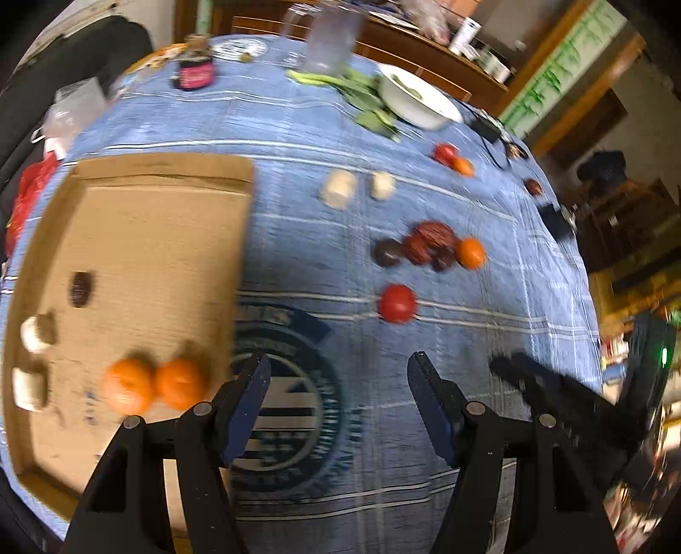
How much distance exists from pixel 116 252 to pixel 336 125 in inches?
10.65

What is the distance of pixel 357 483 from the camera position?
0.151m

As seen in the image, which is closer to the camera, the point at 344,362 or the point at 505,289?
the point at 344,362

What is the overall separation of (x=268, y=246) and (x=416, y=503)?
0.243 metres

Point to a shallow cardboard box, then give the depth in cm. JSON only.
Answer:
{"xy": [140, 222], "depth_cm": 17.0}

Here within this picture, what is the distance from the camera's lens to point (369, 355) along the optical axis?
0.191 m

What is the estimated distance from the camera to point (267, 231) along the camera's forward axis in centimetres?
20.5

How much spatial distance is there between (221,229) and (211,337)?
0.285 feet

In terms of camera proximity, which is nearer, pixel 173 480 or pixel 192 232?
pixel 173 480

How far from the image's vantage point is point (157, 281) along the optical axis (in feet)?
0.527

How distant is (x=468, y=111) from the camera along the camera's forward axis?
0.460 m

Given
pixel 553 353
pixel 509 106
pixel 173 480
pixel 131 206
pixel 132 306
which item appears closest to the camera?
pixel 173 480

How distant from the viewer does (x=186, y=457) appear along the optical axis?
0.050 m

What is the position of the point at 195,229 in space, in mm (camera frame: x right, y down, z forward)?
(-116, -46, 185)

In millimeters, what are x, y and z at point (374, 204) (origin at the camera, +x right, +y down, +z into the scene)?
(35, -82, 250)

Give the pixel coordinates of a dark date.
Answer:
[81, 290]

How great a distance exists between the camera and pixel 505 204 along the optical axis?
0.333 m

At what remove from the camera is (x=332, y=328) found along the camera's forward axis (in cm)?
19.2

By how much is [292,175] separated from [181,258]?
5.11 inches
